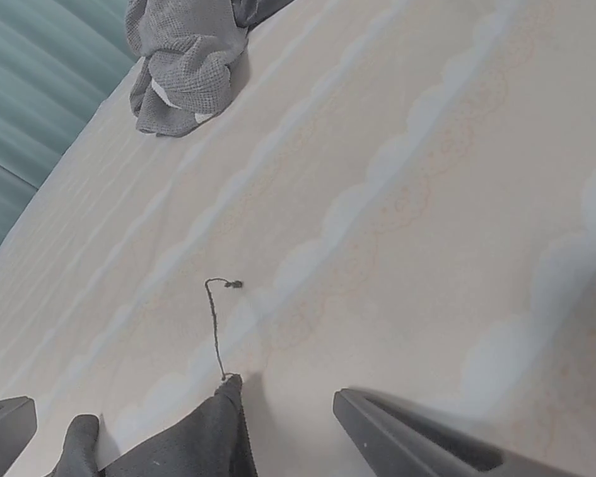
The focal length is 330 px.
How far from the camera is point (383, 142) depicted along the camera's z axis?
0.15m

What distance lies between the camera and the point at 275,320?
5.14 inches

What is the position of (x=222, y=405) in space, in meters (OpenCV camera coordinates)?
(-0.024, 0.061, 0.109)

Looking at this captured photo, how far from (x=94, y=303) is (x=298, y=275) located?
0.18 metres

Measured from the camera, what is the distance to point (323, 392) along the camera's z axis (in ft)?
0.35

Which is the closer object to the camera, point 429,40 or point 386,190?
point 386,190

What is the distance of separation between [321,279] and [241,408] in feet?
0.19

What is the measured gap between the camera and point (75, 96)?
1121 millimetres

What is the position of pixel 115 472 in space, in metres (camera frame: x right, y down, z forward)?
(-0.076, 0.112, 0.116)

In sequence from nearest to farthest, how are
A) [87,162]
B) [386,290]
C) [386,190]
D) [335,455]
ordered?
[335,455] < [386,290] < [386,190] < [87,162]

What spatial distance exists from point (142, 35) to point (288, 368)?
33.7cm

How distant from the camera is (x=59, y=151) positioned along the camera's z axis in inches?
47.17

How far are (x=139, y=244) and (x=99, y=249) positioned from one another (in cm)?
7.8

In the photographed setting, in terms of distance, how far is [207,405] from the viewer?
0.368ft

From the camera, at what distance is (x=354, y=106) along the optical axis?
170 millimetres

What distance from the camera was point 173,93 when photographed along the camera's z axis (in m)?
0.25

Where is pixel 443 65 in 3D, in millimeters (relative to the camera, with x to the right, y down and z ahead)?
(73, -78, 147)

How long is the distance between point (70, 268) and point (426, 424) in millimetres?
341

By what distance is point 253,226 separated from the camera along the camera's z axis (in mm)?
166

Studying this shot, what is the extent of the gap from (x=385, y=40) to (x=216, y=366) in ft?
0.65

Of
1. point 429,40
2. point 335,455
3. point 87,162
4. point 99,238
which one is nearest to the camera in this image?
point 335,455

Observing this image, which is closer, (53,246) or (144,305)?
(144,305)

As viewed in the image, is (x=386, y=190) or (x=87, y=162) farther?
(x=87, y=162)
